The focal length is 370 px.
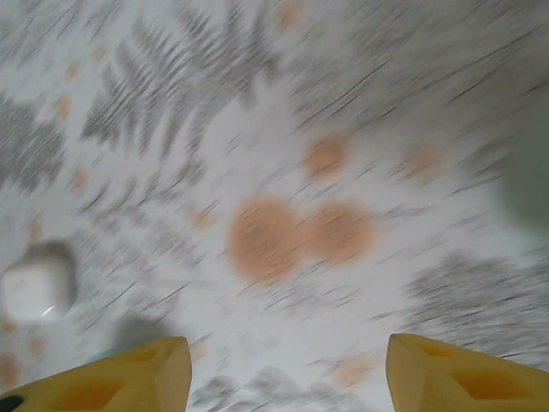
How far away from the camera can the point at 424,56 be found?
167mm

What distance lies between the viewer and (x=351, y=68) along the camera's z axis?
0.596ft

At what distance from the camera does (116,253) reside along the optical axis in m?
0.246

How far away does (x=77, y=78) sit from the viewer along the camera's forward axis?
0.897 ft

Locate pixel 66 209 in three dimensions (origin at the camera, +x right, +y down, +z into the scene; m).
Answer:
(-0.151, 0.003, 0.271)

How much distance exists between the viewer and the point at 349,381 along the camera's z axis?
0.174 metres

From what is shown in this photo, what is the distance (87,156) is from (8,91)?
0.380 feet

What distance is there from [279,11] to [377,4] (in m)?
0.054

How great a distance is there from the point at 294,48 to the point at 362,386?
173 mm

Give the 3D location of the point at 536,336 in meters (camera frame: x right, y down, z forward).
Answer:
(0.104, 0.052, 0.142)

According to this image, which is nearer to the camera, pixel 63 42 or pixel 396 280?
pixel 396 280

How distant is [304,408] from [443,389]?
0.461 feet

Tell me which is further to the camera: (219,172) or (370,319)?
(219,172)

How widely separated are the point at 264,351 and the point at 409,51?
166 millimetres

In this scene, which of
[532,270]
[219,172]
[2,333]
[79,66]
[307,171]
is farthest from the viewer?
[2,333]

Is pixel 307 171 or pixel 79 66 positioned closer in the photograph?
pixel 307 171

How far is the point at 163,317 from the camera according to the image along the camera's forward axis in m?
0.226

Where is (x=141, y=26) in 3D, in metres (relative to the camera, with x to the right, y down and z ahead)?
(-0.088, -0.119, 0.247)

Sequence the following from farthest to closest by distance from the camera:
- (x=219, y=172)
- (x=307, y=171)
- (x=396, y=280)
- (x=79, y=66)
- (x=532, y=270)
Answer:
(x=79, y=66), (x=219, y=172), (x=307, y=171), (x=396, y=280), (x=532, y=270)

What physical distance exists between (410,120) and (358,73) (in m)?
0.035

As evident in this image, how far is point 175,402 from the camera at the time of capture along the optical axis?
0.083m

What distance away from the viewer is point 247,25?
8.28 inches

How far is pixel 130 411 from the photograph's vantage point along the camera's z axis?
61 mm
